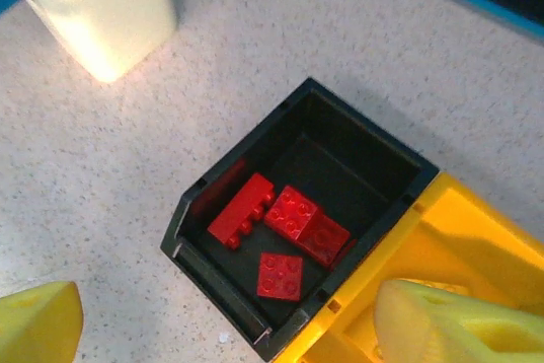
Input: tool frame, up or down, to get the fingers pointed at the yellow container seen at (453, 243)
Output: down
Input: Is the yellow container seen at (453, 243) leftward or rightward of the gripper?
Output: right
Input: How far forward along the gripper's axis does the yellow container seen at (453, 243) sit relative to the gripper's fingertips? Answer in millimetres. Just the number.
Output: 182
